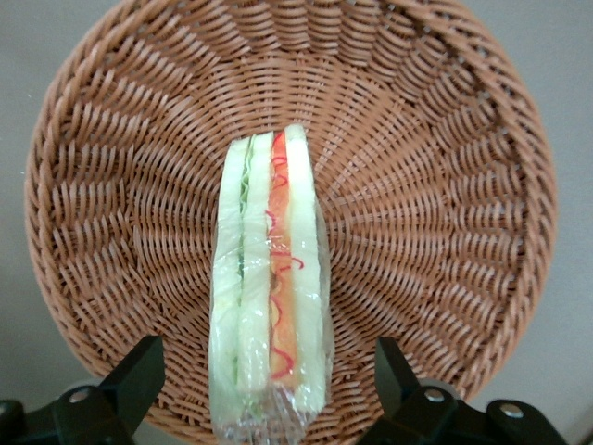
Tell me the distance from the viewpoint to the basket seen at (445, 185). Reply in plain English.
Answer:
The camera is 23.0 cm from the basket seen at (445, 185).
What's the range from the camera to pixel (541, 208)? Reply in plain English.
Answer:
About 18.8 cm from the camera.
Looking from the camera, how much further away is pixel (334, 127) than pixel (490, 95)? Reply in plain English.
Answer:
Approximately 4.8 cm.
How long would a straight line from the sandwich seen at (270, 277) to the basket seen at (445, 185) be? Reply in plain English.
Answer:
About 13.9 cm, straight-line.
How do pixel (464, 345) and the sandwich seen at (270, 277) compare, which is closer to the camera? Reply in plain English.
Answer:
The sandwich seen at (270, 277) is closer to the camera.
